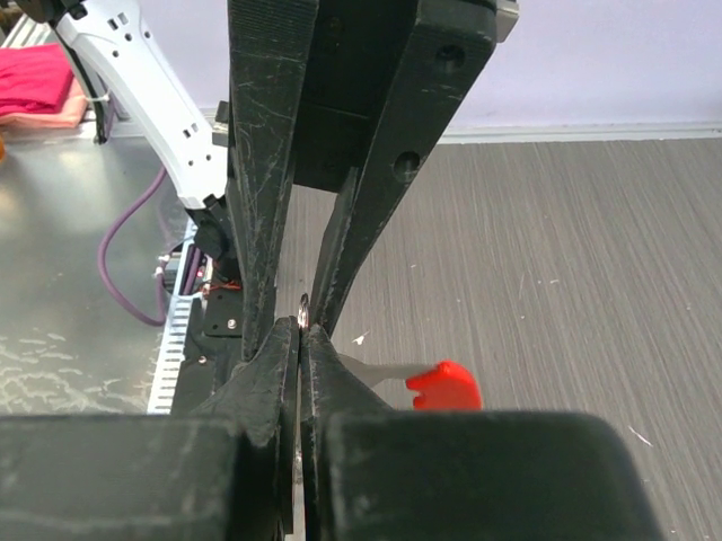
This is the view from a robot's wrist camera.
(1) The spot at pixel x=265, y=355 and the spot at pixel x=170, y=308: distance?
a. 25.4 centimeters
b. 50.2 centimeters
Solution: b. 50.2 centimeters
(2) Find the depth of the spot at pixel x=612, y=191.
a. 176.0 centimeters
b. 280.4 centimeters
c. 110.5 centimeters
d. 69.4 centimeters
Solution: d. 69.4 centimeters
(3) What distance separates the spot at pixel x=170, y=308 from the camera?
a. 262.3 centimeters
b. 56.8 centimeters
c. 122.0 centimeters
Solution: b. 56.8 centimeters
